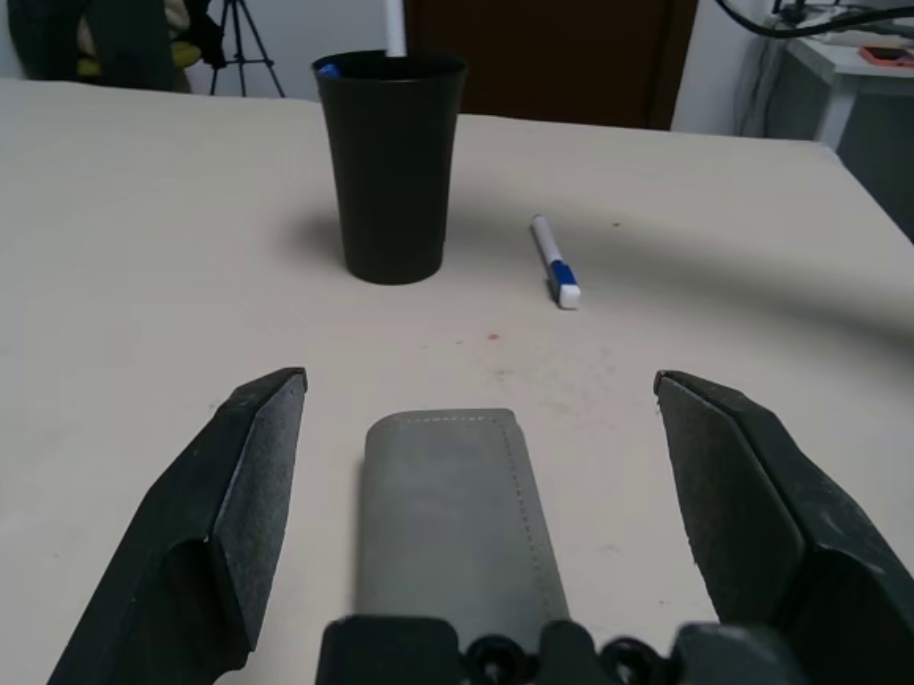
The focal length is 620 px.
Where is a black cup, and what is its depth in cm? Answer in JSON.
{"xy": [392, 108], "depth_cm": 29.4}
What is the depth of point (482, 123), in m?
0.64
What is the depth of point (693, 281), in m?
0.36
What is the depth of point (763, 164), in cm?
53.4
